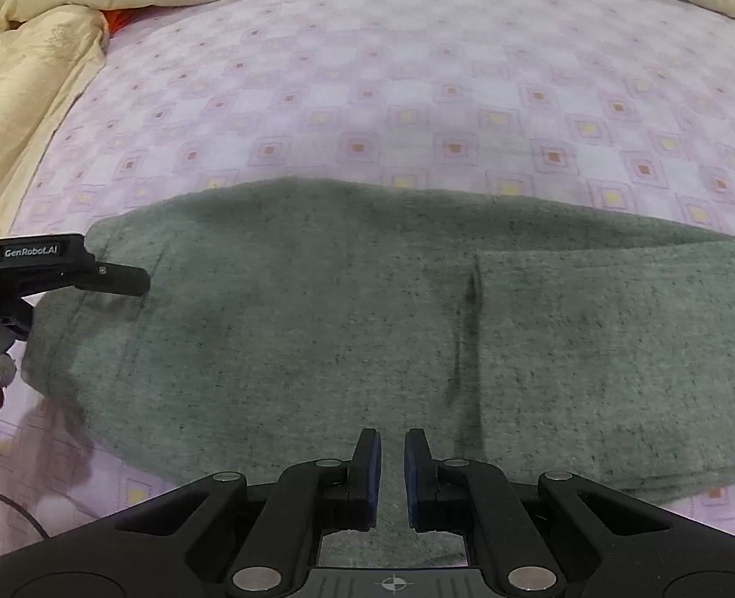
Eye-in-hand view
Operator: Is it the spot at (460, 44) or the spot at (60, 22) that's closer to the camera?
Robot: I'd say the spot at (460, 44).
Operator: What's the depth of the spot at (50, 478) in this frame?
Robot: I'd estimate 23.9 centimetres.
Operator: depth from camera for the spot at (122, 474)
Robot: 23.2 centimetres, roughly.
